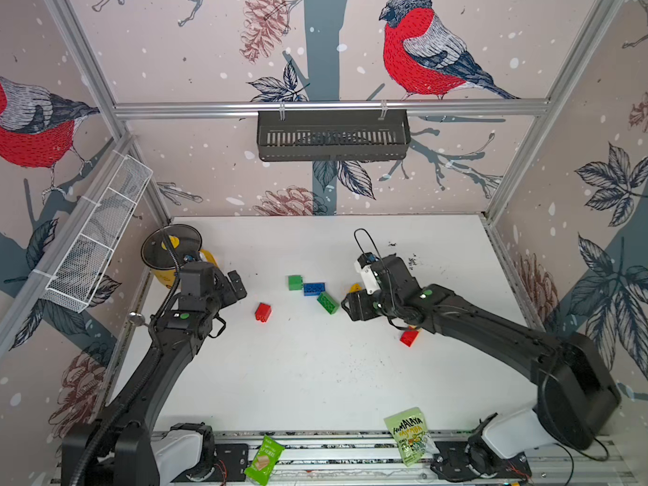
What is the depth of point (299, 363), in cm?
89.2
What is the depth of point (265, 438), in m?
0.775
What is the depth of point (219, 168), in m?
1.130
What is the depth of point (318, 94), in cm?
95.2
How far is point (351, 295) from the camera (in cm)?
77.5
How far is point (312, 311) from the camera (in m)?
0.998
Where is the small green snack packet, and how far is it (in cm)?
(260, 470), 72.6 cm
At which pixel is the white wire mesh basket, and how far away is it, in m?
(110, 217), 0.921 m
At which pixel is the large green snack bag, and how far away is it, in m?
(409, 427), 0.785 m
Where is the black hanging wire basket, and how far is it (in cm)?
(282, 134), 95.7 cm
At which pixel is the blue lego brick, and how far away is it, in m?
(310, 289), 1.015 m
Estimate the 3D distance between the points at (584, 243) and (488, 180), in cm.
42.0
